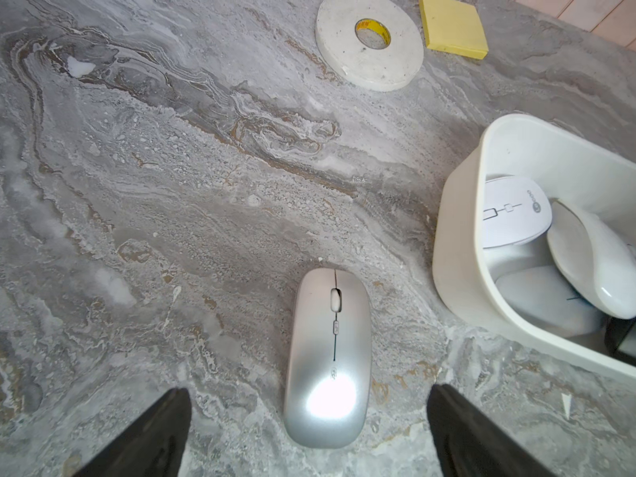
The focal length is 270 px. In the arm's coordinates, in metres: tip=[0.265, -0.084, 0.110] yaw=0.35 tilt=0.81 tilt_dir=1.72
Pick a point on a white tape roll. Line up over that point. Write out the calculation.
White tape roll: pixel (338, 50)
Going straight down, the gripper lands at: (284, 370)
Error right in the picture ≈ 0.049 m
Error up in the picture ≈ 0.277 m
Picture right, in the arm's axes = (cos(yaw), sin(yaw)) = (cos(0.35), sin(0.35)) = (0.939, 0.343)
Picture up, in the arm's axes = (-sin(yaw), cos(yaw)) = (-0.343, 0.939)
Move = error right × picture right + error up × picture up = 0.049 × (0.939, 0.343) + 0.277 × (-0.343, 0.939) = (-0.049, 0.277) m
New position = tip + move = (0.265, -0.084) + (-0.049, 0.277) = (0.216, 0.193) m
Length of the move = √((-0.049)² + 0.277²) = 0.281 m
Already lined up (within 0.02 m)? 0.281 ≥ 0.02, so no
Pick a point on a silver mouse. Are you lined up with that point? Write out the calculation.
Silver mouse: pixel (328, 355)
Going straight down, the gripper lands at: (284, 370)
Error right in the picture ≈ 0.027 m
Error up in the picture ≈ 0.008 m
Picture right, in the arm's axes = (cos(yaw), sin(yaw)) = (cos(0.35), sin(0.35)) = (0.939, 0.343)
Picture up, in the arm's axes = (-sin(yaw), cos(yaw)) = (-0.343, 0.939)
Move = error right × picture right + error up × picture up = 0.027 × (0.939, 0.343) + 0.008 × (-0.343, 0.939) = (0.023, 0.017) m
New position = tip + move = (0.265, -0.084) + (0.023, 0.017) = (0.288, -0.067) m
Length of the move = √(0.023² + 0.017²) = 0.029 m
Lined up (within 0.02 m)? 0.029 ≥ 0.02, so no
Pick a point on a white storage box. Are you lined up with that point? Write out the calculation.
White storage box: pixel (460, 247)
Going straight down, the gripper lands at: (284, 370)
Error right in the picture ≈ 0.119 m
Error up in the picture ≈ 0.075 m
Picture right, in the arm's axes = (cos(yaw), sin(yaw)) = (cos(0.35), sin(0.35)) = (0.939, 0.343)
Picture up, in the arm's axes = (-sin(yaw), cos(yaw)) = (-0.343, 0.939)
Move = error right × picture right + error up × picture up = 0.119 × (0.939, 0.343) + 0.075 × (-0.343, 0.939) = (0.086, 0.111) m
New position = tip + move = (0.265, -0.084) + (0.086, 0.111) = (0.351, 0.027) m
Length of the move = √(0.086² + 0.111²) = 0.140 m
Lined up (within 0.02 m)? 0.140 ≥ 0.02, so no
